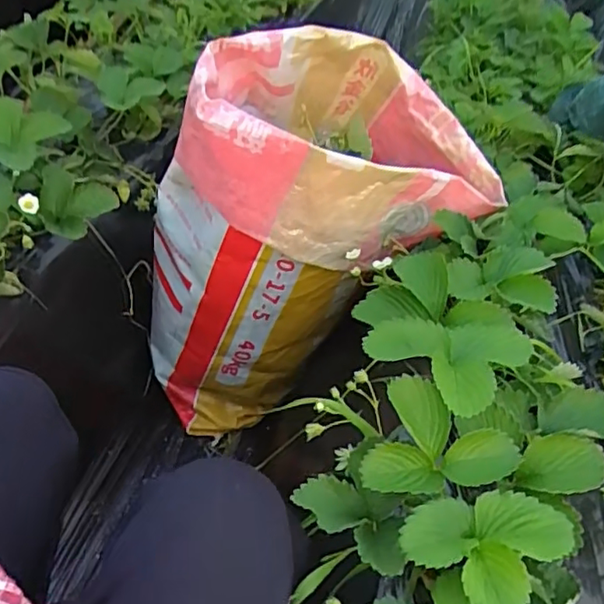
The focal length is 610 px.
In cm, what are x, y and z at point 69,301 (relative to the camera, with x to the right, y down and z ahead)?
(-37.6, -0.1, 98.3)

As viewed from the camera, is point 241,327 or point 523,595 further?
point 241,327

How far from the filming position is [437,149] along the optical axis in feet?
2.993

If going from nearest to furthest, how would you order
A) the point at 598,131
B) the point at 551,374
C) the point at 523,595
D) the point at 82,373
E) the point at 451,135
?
the point at 523,595
the point at 551,374
the point at 451,135
the point at 82,373
the point at 598,131

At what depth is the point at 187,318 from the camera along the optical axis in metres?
0.948

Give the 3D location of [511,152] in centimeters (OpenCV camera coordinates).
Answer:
(37.9, -27.1, 110.0)

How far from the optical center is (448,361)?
54.5 centimetres

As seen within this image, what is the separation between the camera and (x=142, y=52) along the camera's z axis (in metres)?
1.273

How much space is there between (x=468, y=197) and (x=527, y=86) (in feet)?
1.912

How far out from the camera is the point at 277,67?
856 mm

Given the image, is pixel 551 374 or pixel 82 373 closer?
pixel 551 374

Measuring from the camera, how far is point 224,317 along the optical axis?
92.1 centimetres

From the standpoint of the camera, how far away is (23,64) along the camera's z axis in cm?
116.9

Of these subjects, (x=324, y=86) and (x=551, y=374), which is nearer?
(x=551, y=374)

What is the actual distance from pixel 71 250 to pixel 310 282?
40.0 cm

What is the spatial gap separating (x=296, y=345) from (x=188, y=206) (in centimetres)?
28.1

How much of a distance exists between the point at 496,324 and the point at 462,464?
15.4cm

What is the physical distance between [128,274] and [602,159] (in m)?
0.868

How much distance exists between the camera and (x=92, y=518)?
0.901 meters

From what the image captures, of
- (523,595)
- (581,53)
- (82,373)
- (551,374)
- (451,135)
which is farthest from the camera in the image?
(581,53)

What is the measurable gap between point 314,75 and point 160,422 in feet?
2.010

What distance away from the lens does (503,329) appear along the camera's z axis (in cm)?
57.7

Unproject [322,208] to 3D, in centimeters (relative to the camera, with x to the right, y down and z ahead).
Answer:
(2.6, -11.6, 75.3)
